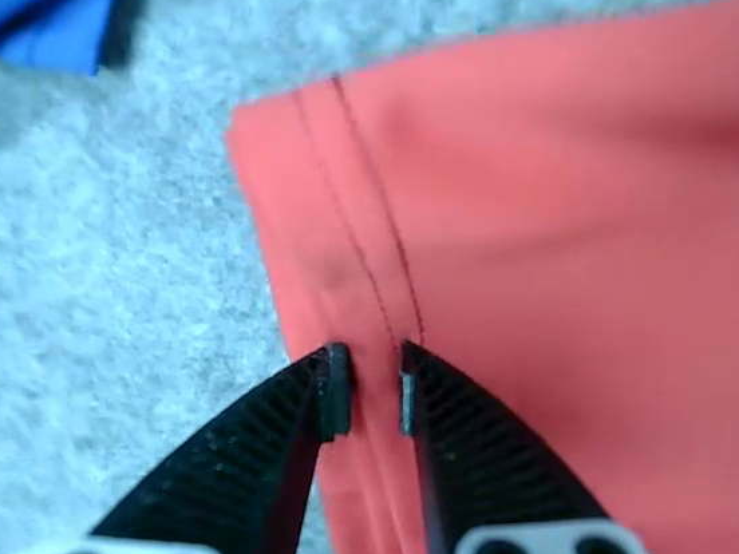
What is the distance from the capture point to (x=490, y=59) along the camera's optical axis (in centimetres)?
11.8

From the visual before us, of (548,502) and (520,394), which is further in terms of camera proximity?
(520,394)

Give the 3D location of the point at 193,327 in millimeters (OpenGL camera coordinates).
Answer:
(-39, -11, -136)

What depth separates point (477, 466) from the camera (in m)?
0.093

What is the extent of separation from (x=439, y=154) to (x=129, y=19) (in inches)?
2.58

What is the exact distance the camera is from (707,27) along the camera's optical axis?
11.4 centimetres

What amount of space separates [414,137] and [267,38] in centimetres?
3.4

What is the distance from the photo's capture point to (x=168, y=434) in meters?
0.144

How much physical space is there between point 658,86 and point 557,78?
19 millimetres

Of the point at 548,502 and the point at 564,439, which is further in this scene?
the point at 564,439

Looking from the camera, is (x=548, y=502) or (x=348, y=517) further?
(x=348, y=517)

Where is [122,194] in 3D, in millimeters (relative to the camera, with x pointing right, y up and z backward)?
(-51, 17, -127)

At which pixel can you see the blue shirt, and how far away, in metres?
(40,2), 0.111 metres

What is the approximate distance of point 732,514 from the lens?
0.443 feet

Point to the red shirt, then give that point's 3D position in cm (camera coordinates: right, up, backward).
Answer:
(564,256), at (4.1, 0.4, -12.7)

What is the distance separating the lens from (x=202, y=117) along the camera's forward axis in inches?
4.83

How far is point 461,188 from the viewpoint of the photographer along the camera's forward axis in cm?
12.3

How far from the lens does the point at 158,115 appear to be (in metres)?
0.123

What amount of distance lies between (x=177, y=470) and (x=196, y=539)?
0.015 m
